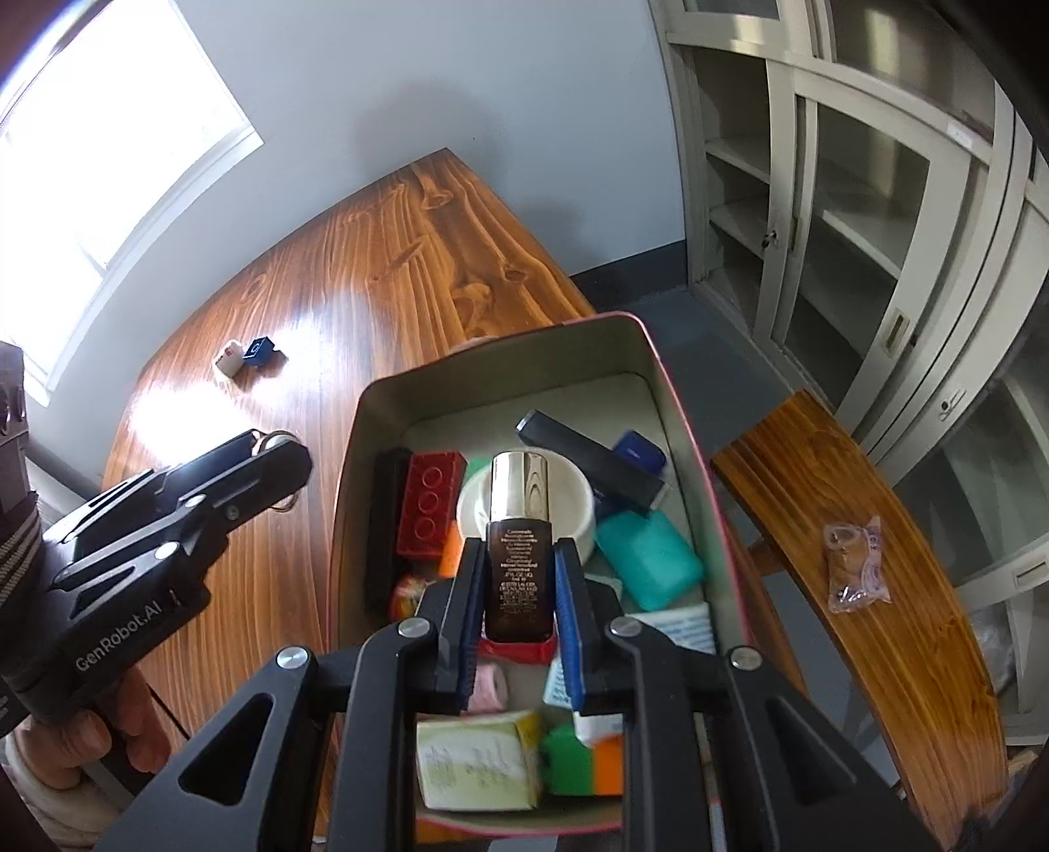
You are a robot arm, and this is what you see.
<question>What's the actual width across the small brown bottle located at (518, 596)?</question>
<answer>1.9 cm</answer>
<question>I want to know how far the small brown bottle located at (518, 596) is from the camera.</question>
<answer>10.7 cm</answer>
